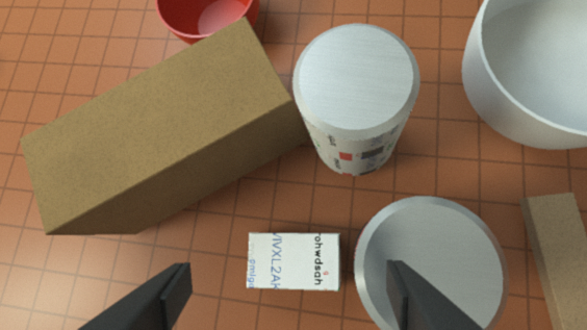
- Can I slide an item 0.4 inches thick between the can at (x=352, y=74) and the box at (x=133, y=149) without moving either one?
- no
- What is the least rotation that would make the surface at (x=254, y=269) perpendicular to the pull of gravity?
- ~0 degrees
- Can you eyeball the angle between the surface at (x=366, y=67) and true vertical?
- ~90 degrees
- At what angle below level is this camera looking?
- ~75 degrees
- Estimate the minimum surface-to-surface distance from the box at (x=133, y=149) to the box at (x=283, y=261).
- ~1.9 inches
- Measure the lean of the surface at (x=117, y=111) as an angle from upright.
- ~90 degrees
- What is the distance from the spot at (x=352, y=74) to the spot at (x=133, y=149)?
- ~5.6 inches
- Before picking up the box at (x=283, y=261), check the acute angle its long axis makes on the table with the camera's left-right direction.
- ~1 degree
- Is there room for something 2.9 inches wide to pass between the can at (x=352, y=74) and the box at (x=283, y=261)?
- no
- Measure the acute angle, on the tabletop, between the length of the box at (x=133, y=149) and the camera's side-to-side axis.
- ~27 degrees
